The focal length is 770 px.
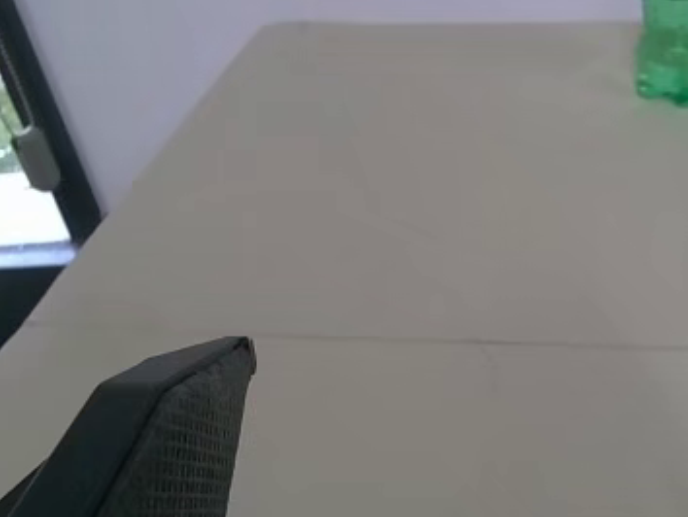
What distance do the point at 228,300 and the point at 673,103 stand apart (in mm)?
336

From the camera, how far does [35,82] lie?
1.009 meters

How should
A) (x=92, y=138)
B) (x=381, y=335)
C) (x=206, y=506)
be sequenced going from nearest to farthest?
1. (x=206, y=506)
2. (x=381, y=335)
3. (x=92, y=138)

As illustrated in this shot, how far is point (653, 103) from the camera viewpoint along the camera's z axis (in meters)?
0.514

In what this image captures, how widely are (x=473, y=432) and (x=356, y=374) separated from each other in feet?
0.194

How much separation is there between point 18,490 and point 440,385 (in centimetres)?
24.5

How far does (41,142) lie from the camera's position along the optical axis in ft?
3.429

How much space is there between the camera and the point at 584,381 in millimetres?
295

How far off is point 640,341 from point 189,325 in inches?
7.99

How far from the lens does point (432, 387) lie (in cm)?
30.6

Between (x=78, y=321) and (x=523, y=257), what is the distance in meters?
0.216

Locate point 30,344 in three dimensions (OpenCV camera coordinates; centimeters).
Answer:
(-14.3, 4.1, 37.2)

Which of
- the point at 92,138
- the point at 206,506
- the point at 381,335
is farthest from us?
the point at 92,138

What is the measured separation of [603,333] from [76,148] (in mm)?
896

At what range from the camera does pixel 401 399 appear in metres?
0.303

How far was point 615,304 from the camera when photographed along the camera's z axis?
334 millimetres

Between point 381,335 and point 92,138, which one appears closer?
point 381,335

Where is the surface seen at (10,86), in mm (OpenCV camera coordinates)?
(-415, -215, 1038)

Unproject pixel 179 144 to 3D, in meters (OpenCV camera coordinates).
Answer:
(-0.108, -0.075, 0.536)

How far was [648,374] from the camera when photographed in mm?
294

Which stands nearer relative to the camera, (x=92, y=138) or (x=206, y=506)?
(x=206, y=506)

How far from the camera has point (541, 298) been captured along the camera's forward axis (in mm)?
344

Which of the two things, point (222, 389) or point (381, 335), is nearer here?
point (222, 389)
